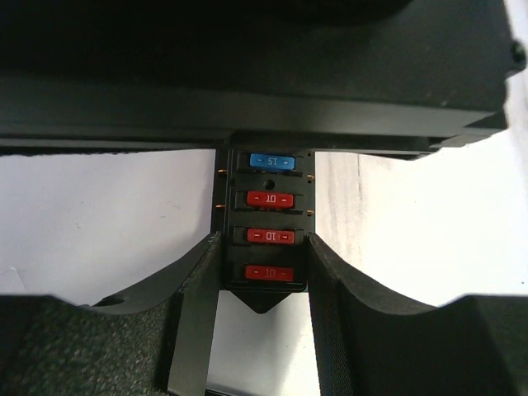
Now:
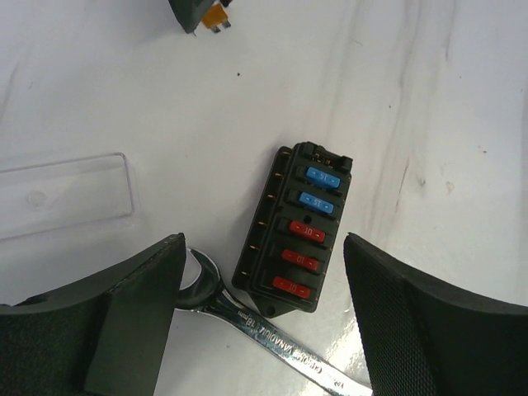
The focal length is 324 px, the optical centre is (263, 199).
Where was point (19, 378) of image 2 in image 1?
on the gripper
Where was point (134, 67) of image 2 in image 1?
out of view
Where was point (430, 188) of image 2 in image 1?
hidden
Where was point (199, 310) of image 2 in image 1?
out of view
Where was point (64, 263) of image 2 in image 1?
out of view
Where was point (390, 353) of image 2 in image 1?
on the gripper
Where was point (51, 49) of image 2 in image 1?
out of view
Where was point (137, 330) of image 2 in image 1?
on the gripper
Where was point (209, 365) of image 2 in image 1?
out of view
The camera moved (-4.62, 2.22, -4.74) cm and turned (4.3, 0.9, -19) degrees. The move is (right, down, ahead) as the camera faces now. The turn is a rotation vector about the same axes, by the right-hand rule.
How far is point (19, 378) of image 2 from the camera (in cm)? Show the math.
In image 1: it moves with the camera, so can't triangulate
Estimated depth: about 5.0 cm
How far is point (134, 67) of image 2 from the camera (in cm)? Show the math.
In image 1: out of view, so can't triangulate
Estimated depth: about 21.3 cm
